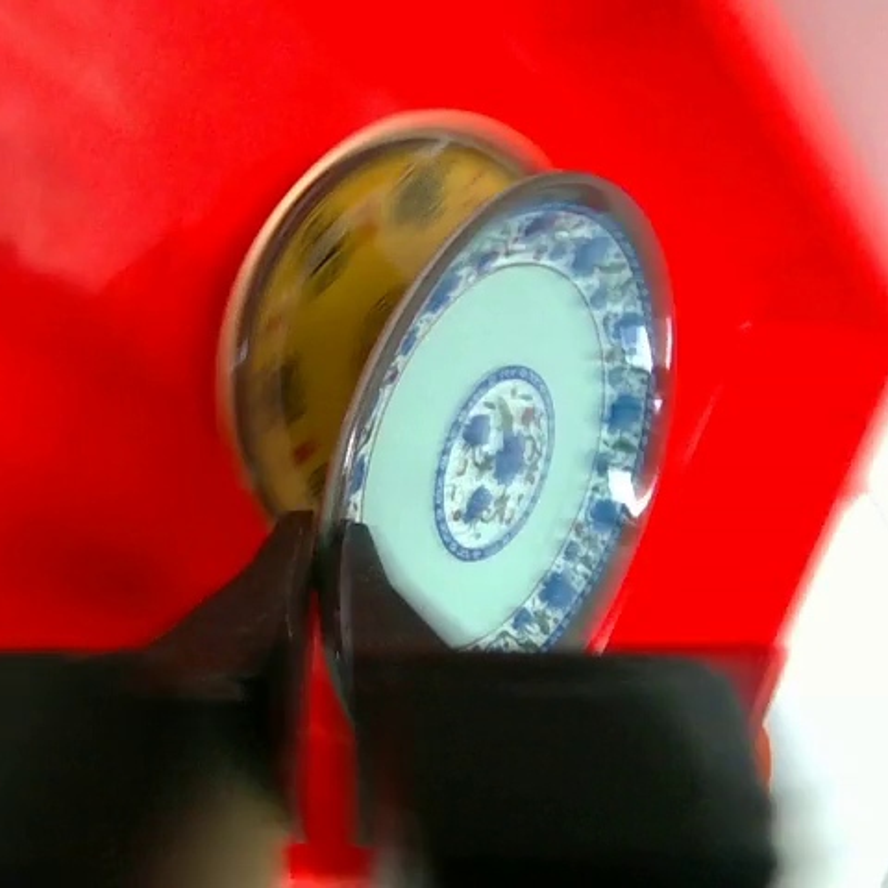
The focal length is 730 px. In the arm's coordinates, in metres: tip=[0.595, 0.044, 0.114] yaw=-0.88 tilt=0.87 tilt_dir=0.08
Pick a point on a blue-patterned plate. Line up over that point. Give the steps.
Blue-patterned plate: at (500, 439)
Spot straight below the gripper: (173, 454)
Error right in the picture ≈ 0.061 m
Error up in the picture ≈ 0.011 m
Picture right, in the arm's axes = (cos(yaw), sin(yaw)) = (cos(-0.88), sin(-0.88)) = (0.637, -0.771)
Picture up, in the arm's axes = (-sin(yaw), cos(yaw)) = (0.771, 0.637)
Move = error right × picture right + error up × picture up = 0.061 × (0.637, -0.771) + 0.011 × (0.771, 0.637) = (0.047, -0.040) m
Goal = tip + move = (0.595, 0.044) + (0.047, -0.040) = (0.642, 0.004) m
Distance to move = √(0.047² + (-0.040)²) = 0.062 m
Lined up to begin with (within 0.02 m)? 0.062 ≥ 0.02, so no
